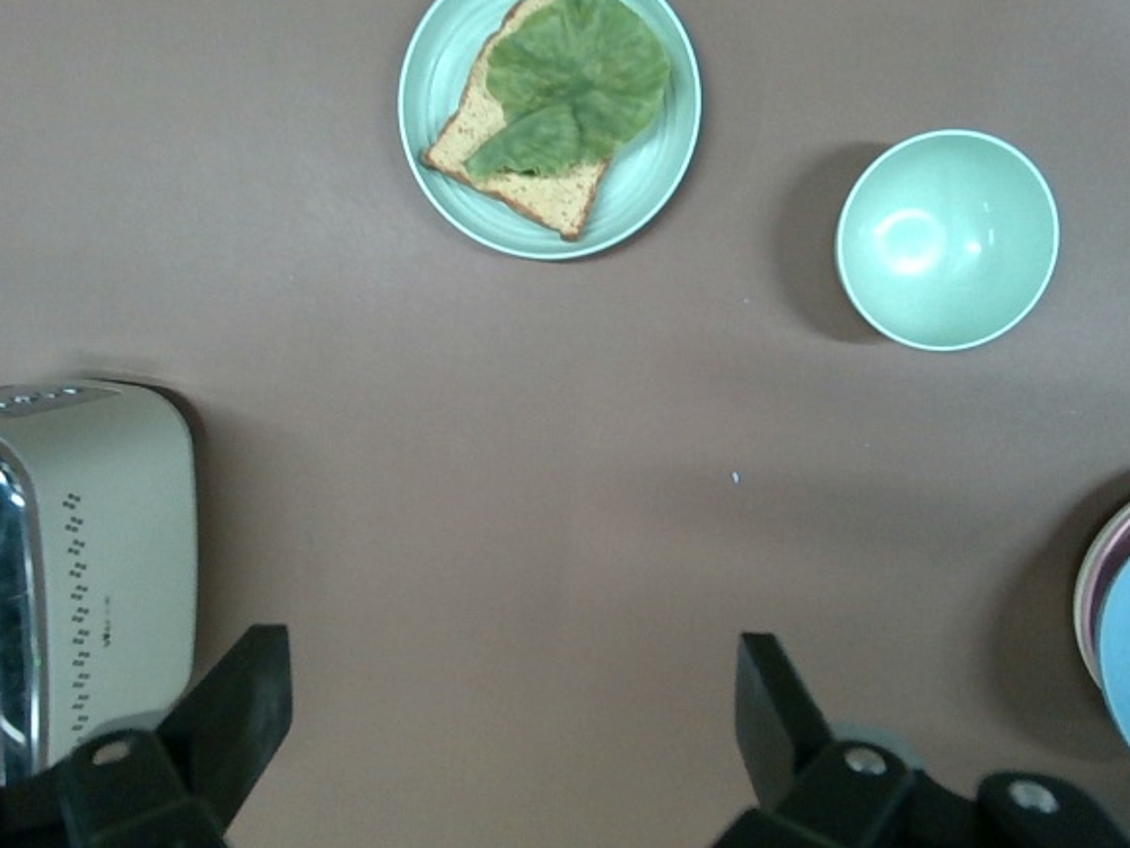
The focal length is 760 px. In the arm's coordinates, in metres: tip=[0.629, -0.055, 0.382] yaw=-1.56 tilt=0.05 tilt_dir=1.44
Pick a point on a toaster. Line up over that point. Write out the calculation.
Toaster: at (67, 574)
Where the gripper would land: (573, 429)
Error right in the image ≈ -0.276 m
Error up in the image ≈ -0.056 m
Image right, in the arm's axes = (cos(yaw), sin(yaw)) = (cos(-1.56), sin(-1.56)) = (0.011, -1.000)
Image up, in the arm's axes = (-sin(yaw), cos(yaw)) = (1.000, 0.011)
Move = error right * image right + error up * image up = -0.276 * (0.011, -1.000) + (-0.056) * (1.000, 0.011) = (-0.059, 0.275) m
Goal = tip + move = (0.629, -0.055) + (-0.059, 0.275) = (0.570, 0.220) m
Length of the move = sqrt((-0.059)^2 + 0.275^2) = 0.281 m
Lined up before the move (within 0.02 m)? 0.281 >= 0.02, so no
